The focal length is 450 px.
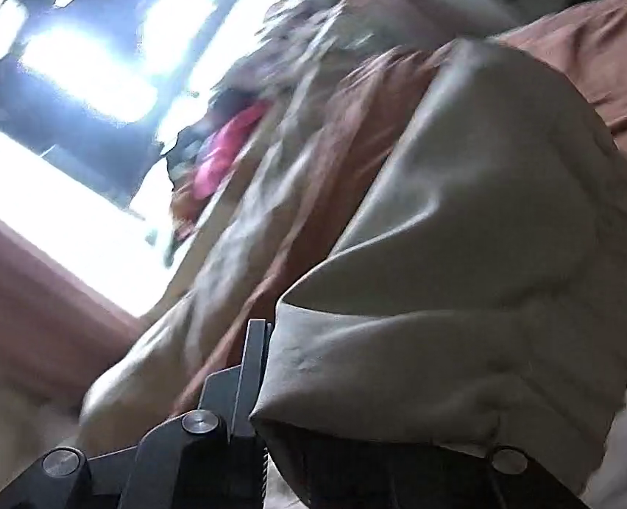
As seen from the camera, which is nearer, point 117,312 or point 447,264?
point 447,264

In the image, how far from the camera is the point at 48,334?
4.805ft

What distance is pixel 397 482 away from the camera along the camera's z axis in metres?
0.069

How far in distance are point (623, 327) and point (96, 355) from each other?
1.687m

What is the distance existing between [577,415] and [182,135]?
208.5 centimetres

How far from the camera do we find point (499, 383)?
0.084 meters

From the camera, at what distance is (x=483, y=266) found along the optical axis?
9.3 cm

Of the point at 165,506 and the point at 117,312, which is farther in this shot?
the point at 117,312

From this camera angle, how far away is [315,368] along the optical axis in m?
0.082

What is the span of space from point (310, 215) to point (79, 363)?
129.6cm

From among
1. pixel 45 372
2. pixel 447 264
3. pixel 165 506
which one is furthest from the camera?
pixel 45 372

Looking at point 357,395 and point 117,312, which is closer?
point 357,395

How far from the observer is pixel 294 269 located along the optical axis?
646mm

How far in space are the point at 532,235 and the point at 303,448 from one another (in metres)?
0.065

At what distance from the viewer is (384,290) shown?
0.092 metres

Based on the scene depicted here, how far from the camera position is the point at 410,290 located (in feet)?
0.302

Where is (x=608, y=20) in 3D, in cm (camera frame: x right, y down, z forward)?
(26.9, -20.1, 31.5)

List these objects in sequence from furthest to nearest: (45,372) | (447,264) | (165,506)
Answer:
(45,372) → (447,264) → (165,506)

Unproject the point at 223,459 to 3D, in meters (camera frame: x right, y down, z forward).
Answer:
(-0.016, 0.038, 0.079)

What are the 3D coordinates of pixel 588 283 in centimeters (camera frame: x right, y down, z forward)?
(6.6, 0.8, 9.8)

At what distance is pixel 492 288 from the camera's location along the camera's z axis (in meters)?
0.092

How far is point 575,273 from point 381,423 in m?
0.057
